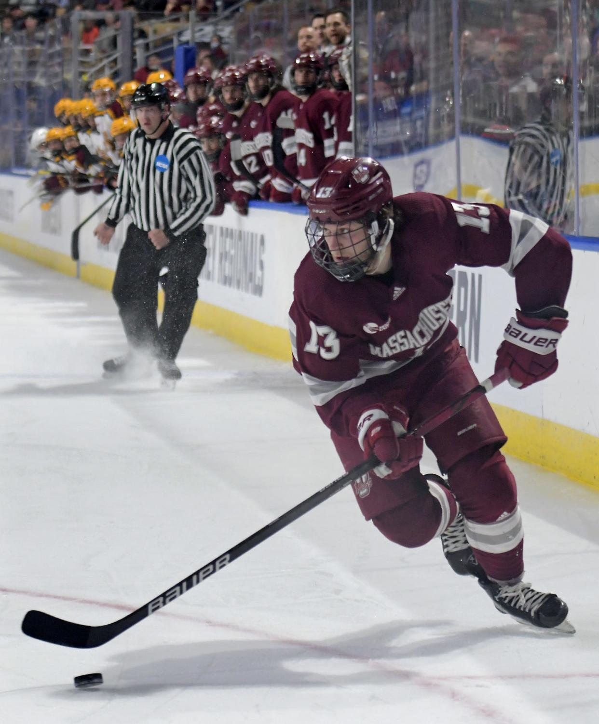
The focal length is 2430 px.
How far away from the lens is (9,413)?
10477 mm

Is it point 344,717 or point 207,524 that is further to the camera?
point 207,524

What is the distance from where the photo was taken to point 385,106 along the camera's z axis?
11.7 m

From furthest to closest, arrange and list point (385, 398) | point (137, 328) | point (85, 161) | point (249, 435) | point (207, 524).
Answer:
1. point (85, 161)
2. point (137, 328)
3. point (249, 435)
4. point (207, 524)
5. point (385, 398)

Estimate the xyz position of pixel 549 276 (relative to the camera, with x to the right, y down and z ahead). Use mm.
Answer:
(534, -182, 5211)

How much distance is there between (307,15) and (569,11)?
8.10 meters

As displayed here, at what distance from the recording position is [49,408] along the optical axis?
10.7 m

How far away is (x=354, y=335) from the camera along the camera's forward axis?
515cm

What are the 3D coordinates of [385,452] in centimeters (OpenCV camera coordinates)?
(17, 18, 489)

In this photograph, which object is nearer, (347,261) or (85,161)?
(347,261)

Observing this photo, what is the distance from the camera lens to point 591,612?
18.4 ft

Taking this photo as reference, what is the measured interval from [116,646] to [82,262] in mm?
16522

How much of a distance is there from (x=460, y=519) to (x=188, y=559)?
1.02 meters

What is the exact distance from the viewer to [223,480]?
823 centimetres

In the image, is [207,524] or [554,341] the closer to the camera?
[554,341]

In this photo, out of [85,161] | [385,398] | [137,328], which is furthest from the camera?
[85,161]

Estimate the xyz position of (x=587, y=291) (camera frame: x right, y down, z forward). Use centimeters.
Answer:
(95, -23, 802)

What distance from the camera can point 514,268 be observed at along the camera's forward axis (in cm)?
527

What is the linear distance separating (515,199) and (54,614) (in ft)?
14.4

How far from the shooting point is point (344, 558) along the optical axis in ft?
21.3

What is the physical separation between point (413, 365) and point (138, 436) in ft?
13.8

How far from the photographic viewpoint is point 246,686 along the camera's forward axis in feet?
15.6

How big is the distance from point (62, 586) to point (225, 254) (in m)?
9.15
